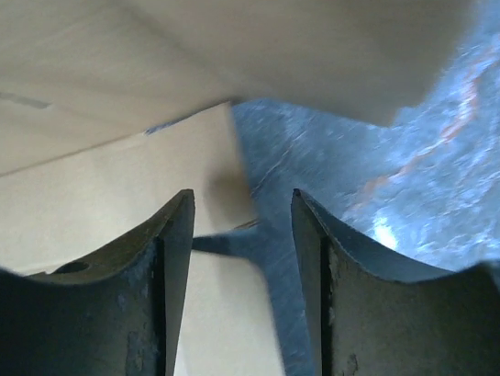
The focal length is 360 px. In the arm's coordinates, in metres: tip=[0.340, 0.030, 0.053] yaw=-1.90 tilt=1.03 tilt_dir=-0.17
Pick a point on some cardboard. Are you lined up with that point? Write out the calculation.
Cardboard: at (29, 220)
Spot straight below the gripper: (262, 200)
Offset right in the image ~ -0.149 m
Offset up in the image ~ -0.011 m
Image right, in the arm's axes = (cos(yaw), sin(yaw)) = (cos(-1.90), sin(-1.90)) = (-0.323, -0.946)
Image up, in the arm's axes = (-sin(yaw), cos(yaw)) = (0.946, -0.323)
Move = offset right * image right + offset up * image up = -0.149 * (-0.323, -0.946) + (-0.011) * (0.946, -0.323) = (0.038, 0.145) m
New position = tip + move = (0.340, 0.030) + (0.038, 0.145) = (0.378, 0.175) m
Length of the move = sqrt(0.038**2 + 0.145**2) = 0.150 m
Lined up (within 0.02 m)? 0.150 >= 0.02, so no
